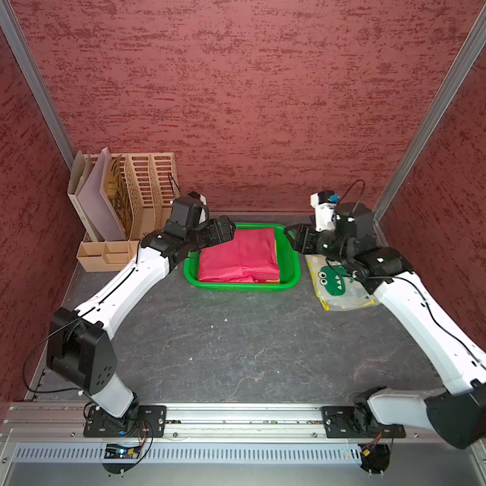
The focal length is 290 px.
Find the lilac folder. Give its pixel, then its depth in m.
(105, 225), 0.976 m
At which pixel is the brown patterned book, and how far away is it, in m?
(117, 191), 1.032 m
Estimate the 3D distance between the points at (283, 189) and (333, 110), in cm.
34.1
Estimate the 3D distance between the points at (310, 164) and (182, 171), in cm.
47.5
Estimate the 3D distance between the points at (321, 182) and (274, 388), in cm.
76.0
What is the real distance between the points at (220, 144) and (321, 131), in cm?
34.3
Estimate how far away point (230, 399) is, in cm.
79.2
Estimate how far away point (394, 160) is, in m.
1.077
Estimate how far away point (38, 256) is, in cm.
88.2
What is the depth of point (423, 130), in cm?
95.2
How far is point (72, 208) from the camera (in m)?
0.898
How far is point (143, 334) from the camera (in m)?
0.903
